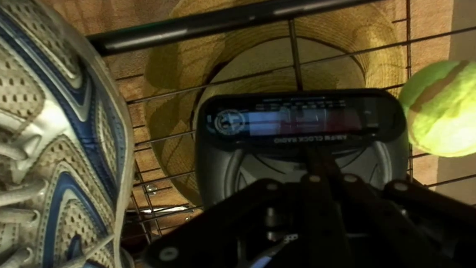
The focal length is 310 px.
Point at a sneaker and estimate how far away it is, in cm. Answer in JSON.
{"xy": [61, 134], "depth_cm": 15.7}
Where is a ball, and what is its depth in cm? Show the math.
Pixel: (456, 94)
Opposite edges: (445, 61), (469, 153)
Size in the image = √((469 - 445)² + (153 - 61)²) = 95 px
True size ≈ 6.1 cm
Distance from the camera = focal length × true size / size in the image = 310 × 6.1 / 95 = 19.9 cm
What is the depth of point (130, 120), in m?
0.197
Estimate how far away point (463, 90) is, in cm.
18.2
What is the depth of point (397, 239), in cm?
8.5
